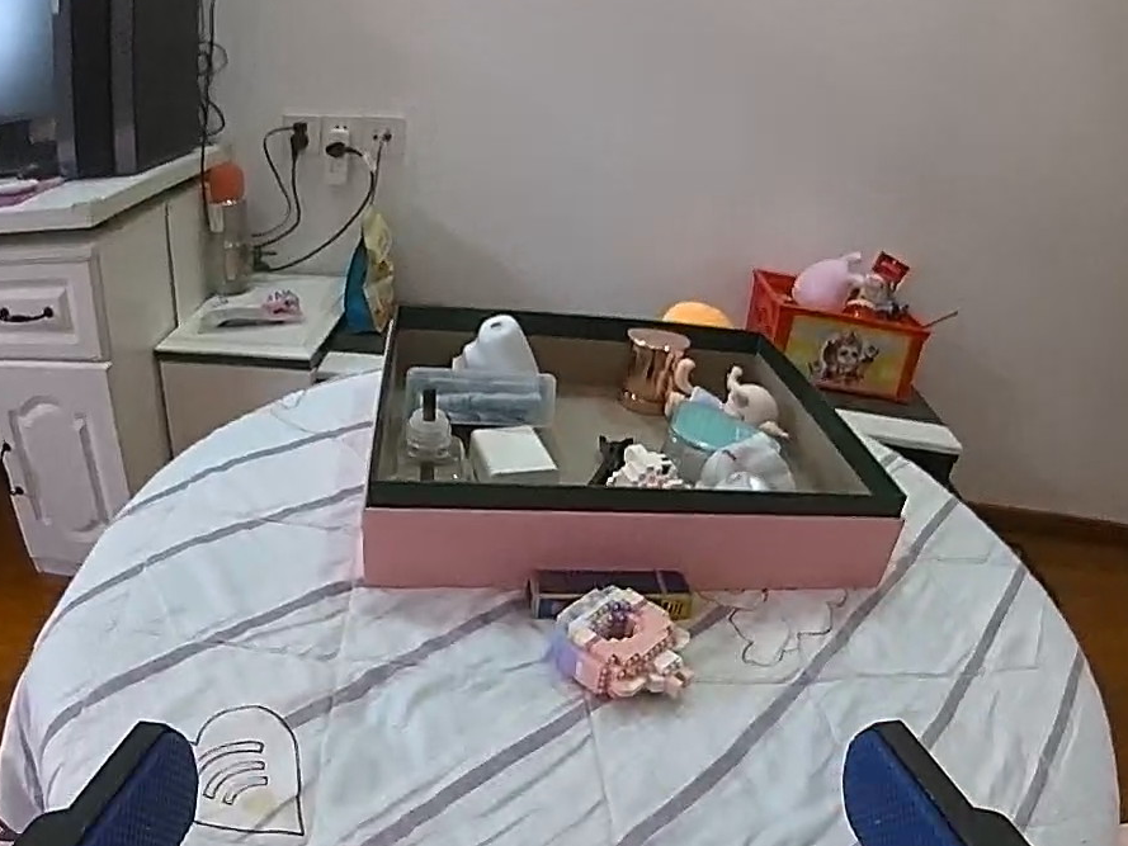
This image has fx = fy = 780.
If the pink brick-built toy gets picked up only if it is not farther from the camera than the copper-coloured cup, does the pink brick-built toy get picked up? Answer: yes
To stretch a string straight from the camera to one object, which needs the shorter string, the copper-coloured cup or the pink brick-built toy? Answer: the pink brick-built toy
